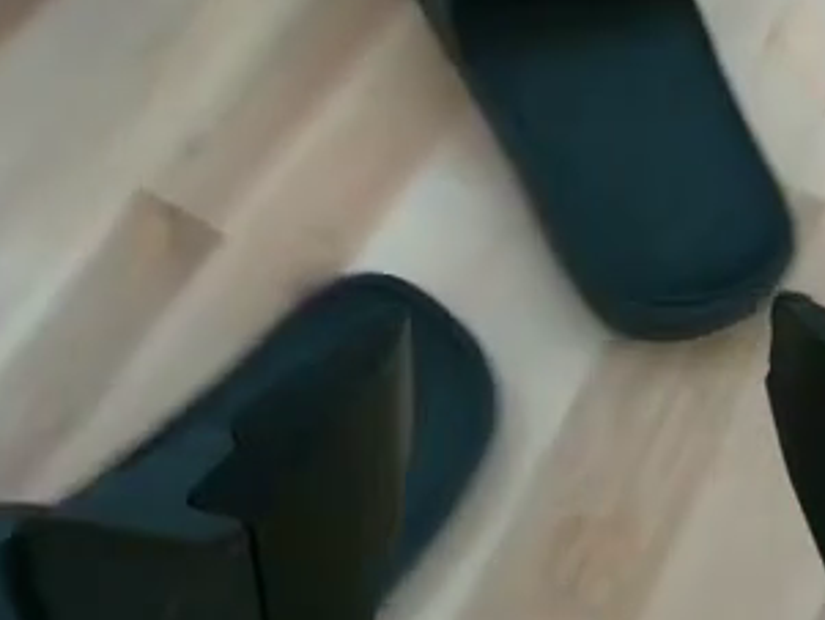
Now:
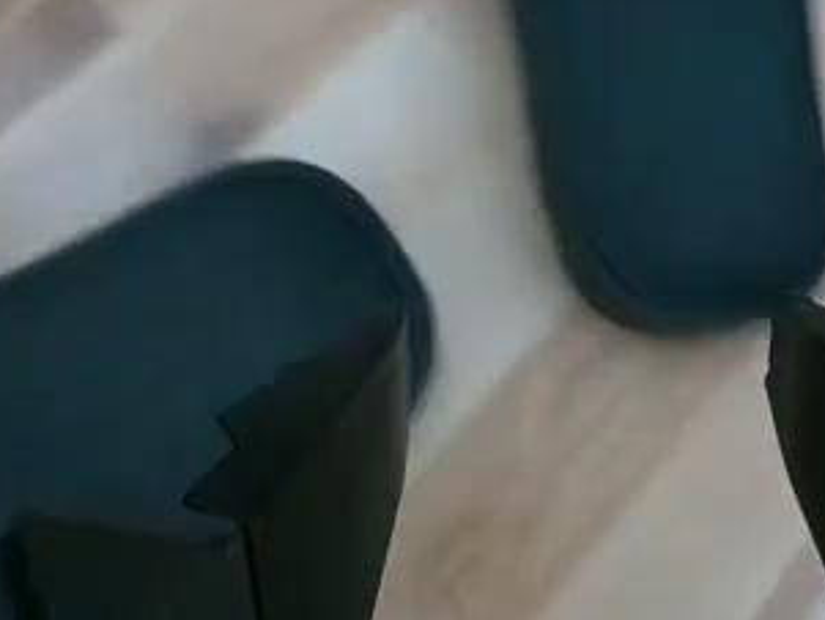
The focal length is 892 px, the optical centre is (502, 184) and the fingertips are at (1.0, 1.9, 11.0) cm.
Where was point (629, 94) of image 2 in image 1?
[597, 165]
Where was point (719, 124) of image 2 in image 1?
[673, 167]
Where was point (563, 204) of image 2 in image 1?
[576, 265]
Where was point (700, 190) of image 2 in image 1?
[671, 216]
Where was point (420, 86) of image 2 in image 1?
[447, 213]
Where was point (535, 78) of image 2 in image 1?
[529, 179]
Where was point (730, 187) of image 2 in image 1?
[694, 208]
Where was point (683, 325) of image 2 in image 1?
[700, 320]
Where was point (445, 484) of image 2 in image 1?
[545, 503]
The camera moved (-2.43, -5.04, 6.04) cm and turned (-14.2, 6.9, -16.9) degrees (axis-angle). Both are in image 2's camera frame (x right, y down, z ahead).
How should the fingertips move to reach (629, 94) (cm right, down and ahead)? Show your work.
In image 1: (597, 165)
Lens distortion: small
With the camera's turn undone = (597, 165) rotated by (14.2, -6.9, 16.9) degrees = (526, -44)
Parallax in y = -44 - 94 = -138 px
Pixels from centre = -44 - 184 = -228 px
Depth = (focal length * move down - pixels from centre * move ahead) / parallax = (892 * (-5.04) - (-228) * 6.04) / (-138) = (-4495.68 - (-1377.12)) / (-138) = -3118.56 / (-138) = 22.6 cm
Right of the camera = (x - centre x) * depth / focal length = (629 - 502) * 22.6 / 892 = 3.2 cm
Down from the camera = (y - centre y) * depth / focal length = (94 - 184) * 22.6 / 892 = -2.3 cm
Offset = (right, down, depth) - fingertips = (3.2, -2.3, 22.6) - (1.0, 1.9, 11.0) = (2.2, -4.2, 11.6) cm
Between the fingers? no
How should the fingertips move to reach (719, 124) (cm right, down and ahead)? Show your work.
In image 1: (673, 167)
Lens distortion: small
With the camera's turn undone = (673, 167) rotated by (14.2, -6.9, 16.9) degrees = (598, -18)
Parallax in y = -18 - 124 = -142 px
Pixels from centre = -18 - 184 = -202 px
Depth = (focal length * move down - pixels from centre * move ahead) / parallax = (892 * (-5.04) - (-202) * 6.04) / (-142) = (-4495.68 - (-1220.08)) / (-142) = -3275.6 / (-142) = 23.1 cm
Right of the camera = (x - centre x) * depth / focal length = (719 - 502) * 23.1 / 892 = 5.6 cm
Down from the camera = (y - centre y) * depth / focal length = (124 - 184) * 23.1 / 892 = -1.6 cm
Offset = (right, down, depth) - fingertips = (5.6, -1.6, 23.1) - (1.0, 1.9, 11.0) = (4.6, -3.5, 12.1) cm
Between the fingers? no
